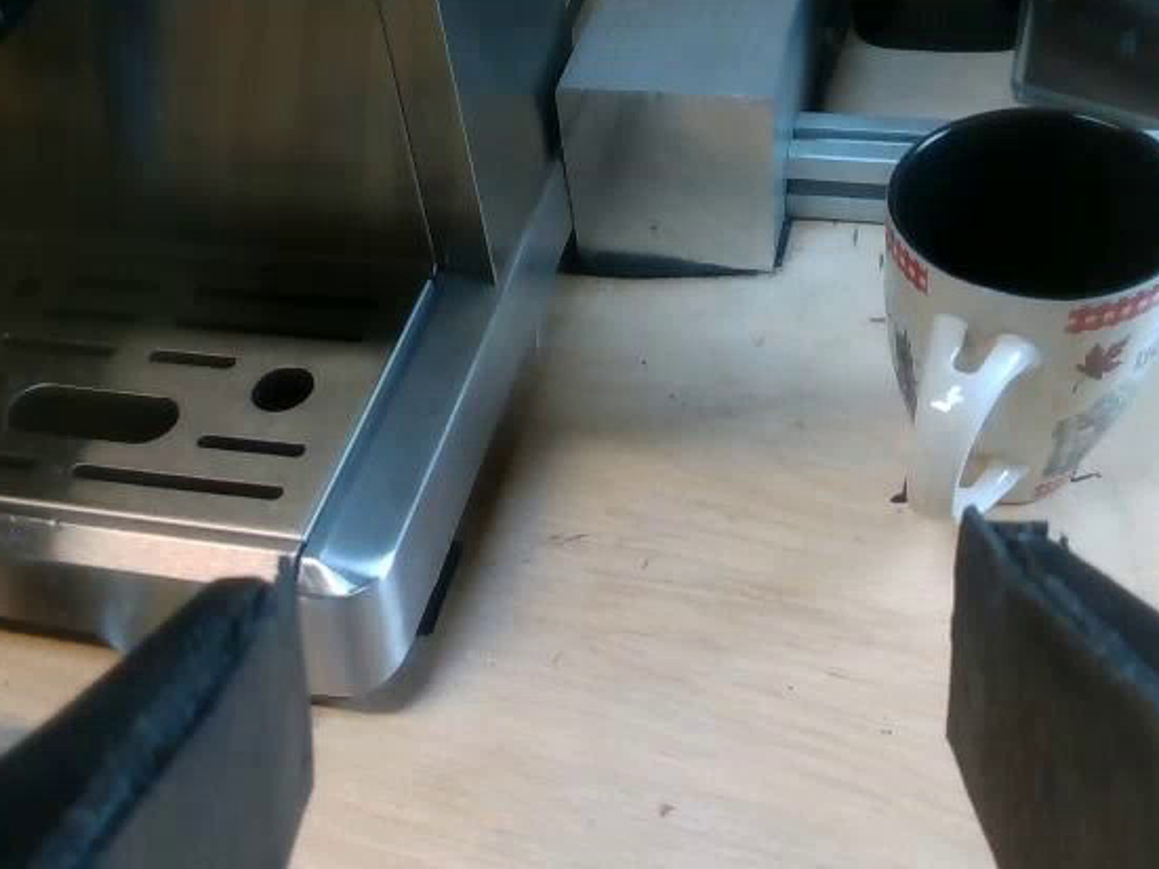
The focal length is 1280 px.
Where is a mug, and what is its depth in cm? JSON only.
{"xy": [1088, 386], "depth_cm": 34.3}
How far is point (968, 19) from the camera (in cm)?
55.6
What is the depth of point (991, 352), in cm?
33.3
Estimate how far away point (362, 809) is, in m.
0.354
